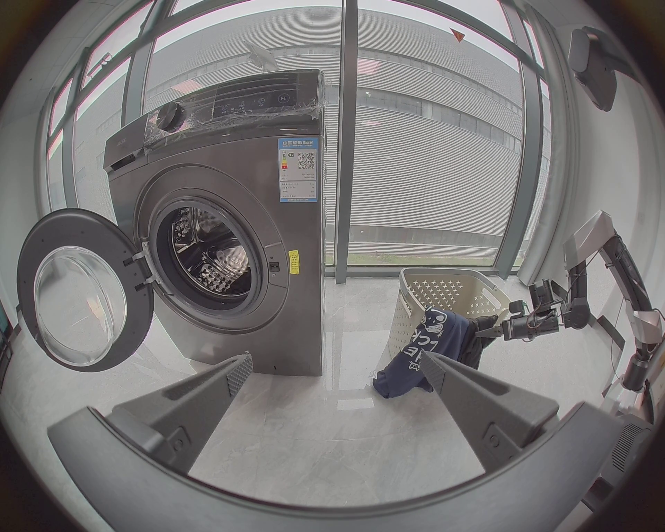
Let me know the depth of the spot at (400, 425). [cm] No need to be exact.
approx. 43 centimeters
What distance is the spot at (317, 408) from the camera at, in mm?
approx. 492 millimeters
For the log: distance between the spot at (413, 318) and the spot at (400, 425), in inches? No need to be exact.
approx. 14 inches
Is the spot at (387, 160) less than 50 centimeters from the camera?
nope
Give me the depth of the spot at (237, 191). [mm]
approx. 296 millimeters
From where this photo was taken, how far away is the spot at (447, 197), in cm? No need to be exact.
approx. 107 centimeters
